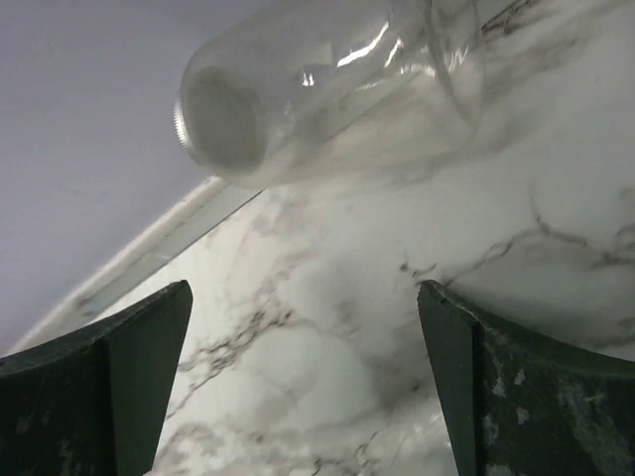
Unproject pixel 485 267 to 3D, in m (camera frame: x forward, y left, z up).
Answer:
(0.141, -0.060, -0.010)

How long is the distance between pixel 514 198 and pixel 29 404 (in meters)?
0.147

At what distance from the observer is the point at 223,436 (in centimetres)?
20.6

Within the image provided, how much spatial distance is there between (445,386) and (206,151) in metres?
0.143

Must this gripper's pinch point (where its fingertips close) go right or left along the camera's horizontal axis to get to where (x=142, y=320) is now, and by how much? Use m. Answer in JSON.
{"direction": "left", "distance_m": 0.044}

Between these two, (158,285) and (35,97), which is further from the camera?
(158,285)

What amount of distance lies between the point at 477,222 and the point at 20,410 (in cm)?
14.1

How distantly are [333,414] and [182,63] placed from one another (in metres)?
0.177

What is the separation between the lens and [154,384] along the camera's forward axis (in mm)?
115

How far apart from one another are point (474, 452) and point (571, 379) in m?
0.051

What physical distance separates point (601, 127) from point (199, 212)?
22.2cm

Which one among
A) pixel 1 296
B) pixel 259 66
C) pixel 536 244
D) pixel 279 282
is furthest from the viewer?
pixel 1 296

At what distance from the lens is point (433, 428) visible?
0.463ft

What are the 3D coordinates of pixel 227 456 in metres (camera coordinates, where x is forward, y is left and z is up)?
(0.201, 0.048, -0.113)

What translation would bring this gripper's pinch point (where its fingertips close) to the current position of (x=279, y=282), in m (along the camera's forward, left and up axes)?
(0.054, 0.016, -0.002)

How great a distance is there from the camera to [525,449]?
75 mm

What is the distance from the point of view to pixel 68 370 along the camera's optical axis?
7.7 centimetres

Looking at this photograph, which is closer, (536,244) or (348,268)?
(536,244)

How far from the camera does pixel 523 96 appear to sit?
0.145 metres

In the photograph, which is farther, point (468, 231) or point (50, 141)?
point (50, 141)

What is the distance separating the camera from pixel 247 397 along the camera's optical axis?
0.201 meters

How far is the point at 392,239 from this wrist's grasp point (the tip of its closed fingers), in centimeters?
4.6

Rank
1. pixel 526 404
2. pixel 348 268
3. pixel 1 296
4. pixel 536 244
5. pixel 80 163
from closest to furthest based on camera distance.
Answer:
pixel 526 404, pixel 536 244, pixel 348 268, pixel 80 163, pixel 1 296

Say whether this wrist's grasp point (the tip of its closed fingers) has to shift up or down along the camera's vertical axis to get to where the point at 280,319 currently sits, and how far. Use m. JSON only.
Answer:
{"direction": "down", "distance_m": 0.021}

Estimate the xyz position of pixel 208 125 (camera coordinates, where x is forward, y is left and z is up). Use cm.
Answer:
(17.8, 5.1, 5.3)

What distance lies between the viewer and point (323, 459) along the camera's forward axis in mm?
166

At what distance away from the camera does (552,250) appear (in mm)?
129
